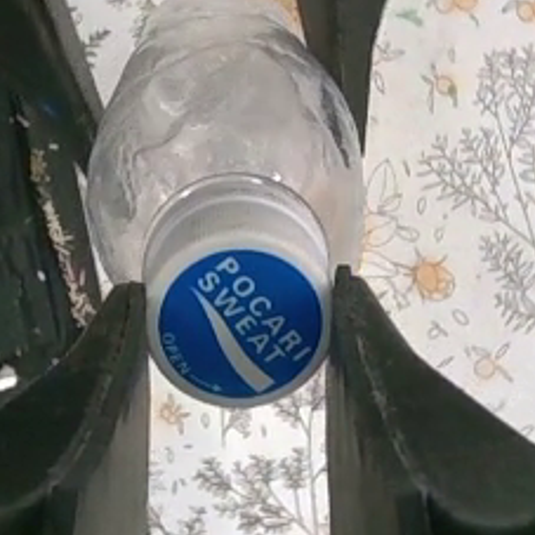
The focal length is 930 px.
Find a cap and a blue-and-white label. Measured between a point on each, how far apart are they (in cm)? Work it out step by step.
Cap: pixel (236, 248), depth: about 13.5 cm
Blue-and-white label: pixel (241, 314), depth: about 13.8 cm
Offset in the image plane: about 1.0 cm
Depth offset = 13.8 - 13.5 = 0.3 cm
Total distance = sqrt(offset in the image plane^2 + depth offset^2) = sqrt(1.0^2 + 0.3^2) = 1.0 cm
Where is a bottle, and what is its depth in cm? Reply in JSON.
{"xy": [225, 185], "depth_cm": 15.4}
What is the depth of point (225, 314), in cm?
13.8
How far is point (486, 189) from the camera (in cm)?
43.1
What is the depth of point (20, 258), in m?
0.442
